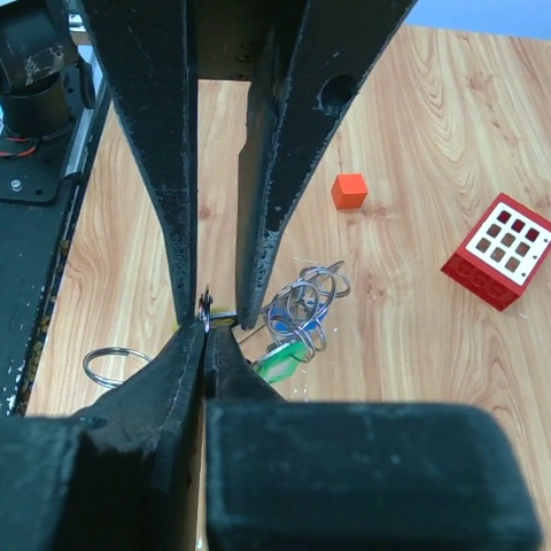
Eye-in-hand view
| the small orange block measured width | 35 millimeters |
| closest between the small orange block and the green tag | The green tag |
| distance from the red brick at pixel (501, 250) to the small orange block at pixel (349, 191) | 143 millimeters |
